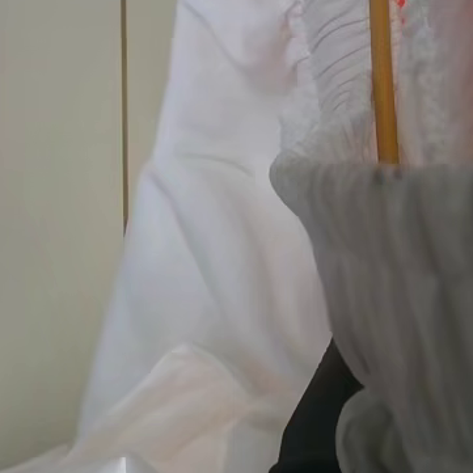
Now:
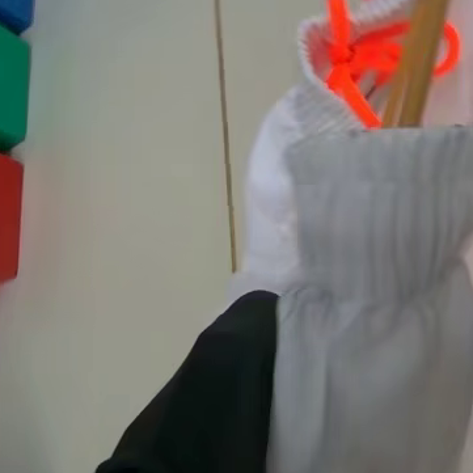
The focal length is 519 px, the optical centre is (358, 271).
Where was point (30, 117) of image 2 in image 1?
out of view
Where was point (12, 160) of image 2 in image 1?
out of view
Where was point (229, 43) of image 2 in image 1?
out of view
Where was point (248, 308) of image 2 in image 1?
on the gripper
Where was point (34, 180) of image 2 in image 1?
out of view
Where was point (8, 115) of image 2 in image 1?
out of view
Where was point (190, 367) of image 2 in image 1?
on the gripper
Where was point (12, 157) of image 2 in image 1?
out of view
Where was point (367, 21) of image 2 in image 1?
moved
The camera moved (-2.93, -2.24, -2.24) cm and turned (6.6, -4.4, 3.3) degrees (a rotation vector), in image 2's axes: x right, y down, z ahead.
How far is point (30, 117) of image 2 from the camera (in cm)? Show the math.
Same point in image 1: out of view, so can't triangulate
Depth by eye ≈ 42.6 cm
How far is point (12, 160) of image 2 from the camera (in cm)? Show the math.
Same point in image 1: out of view, so can't triangulate
Depth by eye ≈ 40.6 cm
